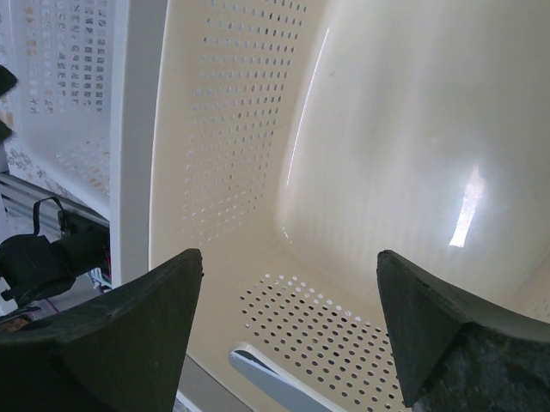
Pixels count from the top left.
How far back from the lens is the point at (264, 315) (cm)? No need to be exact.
About 32 centimeters.
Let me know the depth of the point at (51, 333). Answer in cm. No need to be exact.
About 7 centimeters.
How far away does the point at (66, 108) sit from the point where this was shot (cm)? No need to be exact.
About 55 centimeters.
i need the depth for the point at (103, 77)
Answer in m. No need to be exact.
About 0.49 meters.
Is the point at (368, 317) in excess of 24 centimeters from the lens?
Yes.
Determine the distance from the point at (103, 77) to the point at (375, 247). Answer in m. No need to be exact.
About 0.41 meters.
